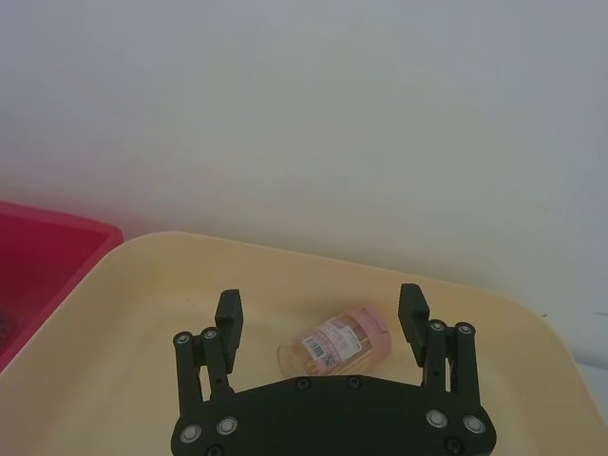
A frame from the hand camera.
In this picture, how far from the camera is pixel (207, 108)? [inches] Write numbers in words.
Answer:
eleven inches
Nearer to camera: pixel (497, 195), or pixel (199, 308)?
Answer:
pixel (497, 195)
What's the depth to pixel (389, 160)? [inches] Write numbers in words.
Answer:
eleven inches
